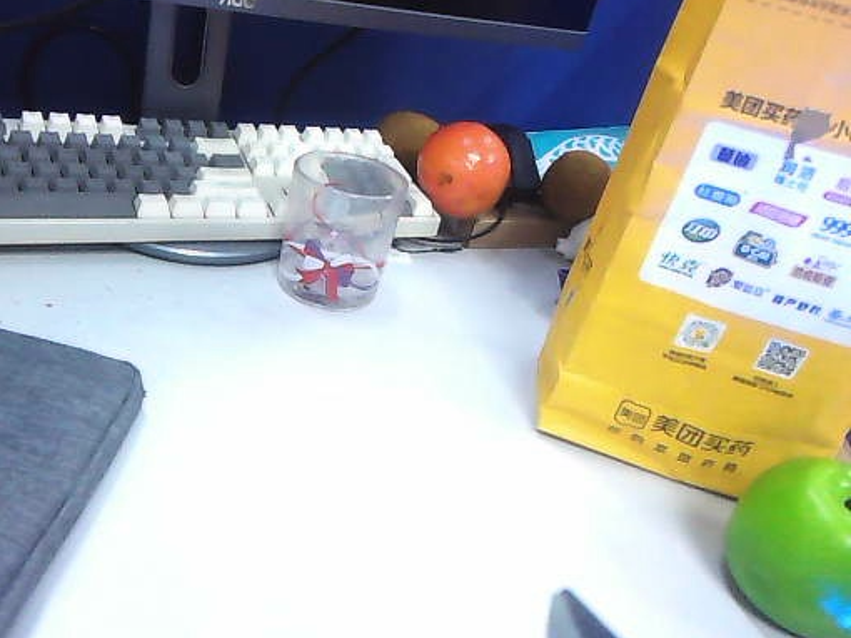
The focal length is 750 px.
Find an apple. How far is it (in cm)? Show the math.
Location: (791, 545)
Opposite edges: (786, 461), (786, 632)
Span in pixels = 632 − 461 = 171 px
Physical span ≈ 7.7 cm
Distance from the camera = focal length × physical span ÷ span in pixels = 750 × 7.7 ÷ 171 = 33.8 cm
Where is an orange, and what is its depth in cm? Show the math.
Location: (463, 169)
Opposite edges: (438, 128), (492, 208)
Span in pixels = √((492 − 438)² + (208 − 128)²) = 97 px
Physical span ≈ 8.1 cm
Distance from the camera = focal length × physical span ÷ span in pixels = 750 × 8.1 ÷ 97 = 62.6 cm
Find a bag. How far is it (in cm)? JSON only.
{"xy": [716, 227], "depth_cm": 36.7}
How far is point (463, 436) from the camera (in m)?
0.438
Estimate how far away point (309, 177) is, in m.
0.495
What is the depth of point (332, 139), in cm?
66.8
